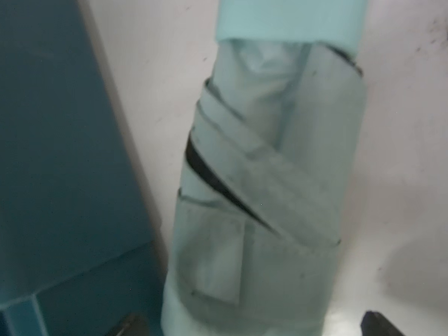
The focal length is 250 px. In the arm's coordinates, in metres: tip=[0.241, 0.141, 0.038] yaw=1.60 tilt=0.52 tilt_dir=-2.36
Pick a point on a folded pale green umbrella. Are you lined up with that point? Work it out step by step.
Folded pale green umbrella: pixel (268, 192)
Going straight down, the gripper lands at: (250, 326)
Gap right in the image ≈ 0.006 m
Gap up in the image ≈ 0.048 m
Image right, in the arm's axes = (cos(yaw), sin(yaw)) = (cos(1.60), sin(1.60)) = (-0.029, 1.000)
Image up, in the arm's axes = (-sin(yaw), cos(yaw)) = (-1.000, -0.029)
Move = gap right * image right + gap up * image up = 0.006 * (-0.029, 1.000) + 0.048 * (-1.000, -0.029) = (-0.048, 0.005) m
Goal = tip + move = (0.241, 0.141) + (-0.048, 0.005) = (0.193, 0.146) m
Length of the move = sqrt((-0.048)^2 + 0.005^2) = 0.048 m
Lined up (within 0.02 m)? 0.048 >= 0.02, so no
